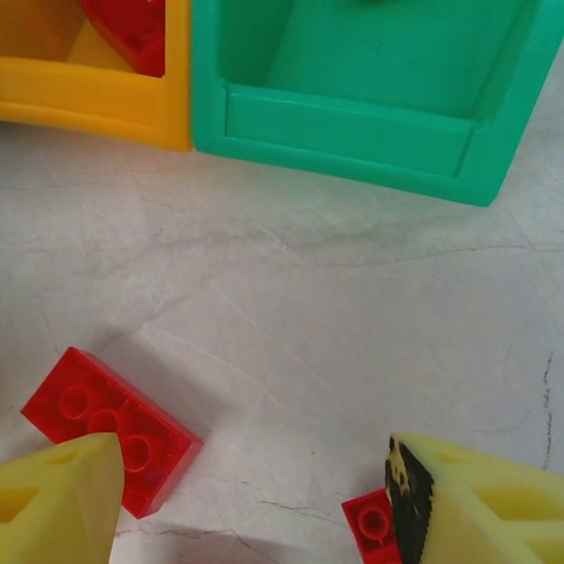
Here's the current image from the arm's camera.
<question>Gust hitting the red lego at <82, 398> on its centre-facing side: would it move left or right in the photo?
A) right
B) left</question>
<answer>B) left</answer>
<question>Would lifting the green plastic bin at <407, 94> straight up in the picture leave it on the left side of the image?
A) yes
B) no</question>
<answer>B) no</answer>
